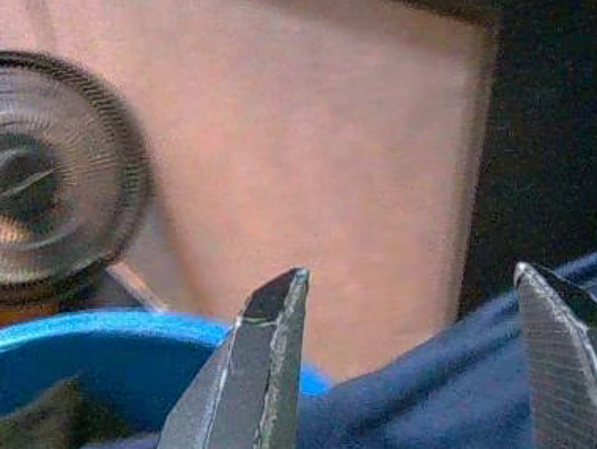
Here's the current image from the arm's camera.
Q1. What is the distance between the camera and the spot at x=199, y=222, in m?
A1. Roughly 0.917m

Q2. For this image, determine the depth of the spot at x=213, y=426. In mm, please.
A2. Roughly 75mm

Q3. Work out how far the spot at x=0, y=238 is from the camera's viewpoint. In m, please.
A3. Roughly 0.805m

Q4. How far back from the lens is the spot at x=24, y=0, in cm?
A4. Roughly 105.6cm

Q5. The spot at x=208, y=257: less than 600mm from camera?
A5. No

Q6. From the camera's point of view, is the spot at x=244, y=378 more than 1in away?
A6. Yes

